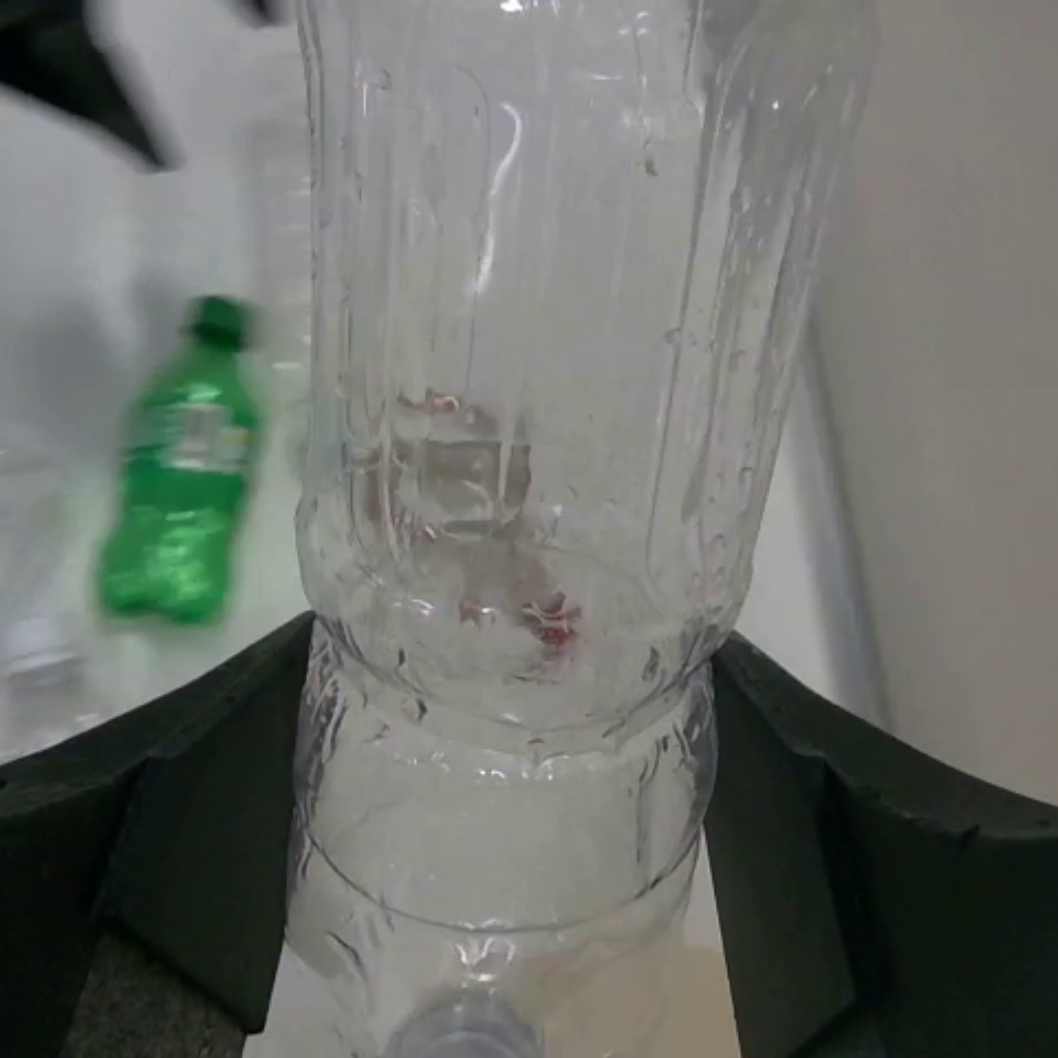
Edge to edge, the green bottle spans 6.3 cm.
